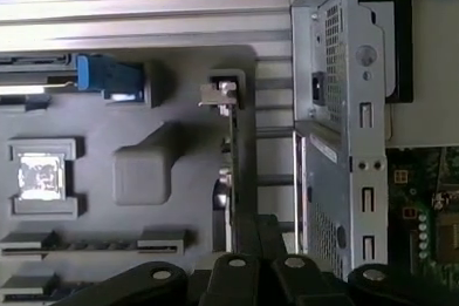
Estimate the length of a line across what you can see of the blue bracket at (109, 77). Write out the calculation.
True size ≈ 2.4 cm
Endpoints: (107, 99), (112, 58)
Apparent size = √((112 − 107)² + (99 − 58)²) = 41 px
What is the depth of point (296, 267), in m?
0.113
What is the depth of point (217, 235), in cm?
30.3
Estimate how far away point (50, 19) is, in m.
0.380
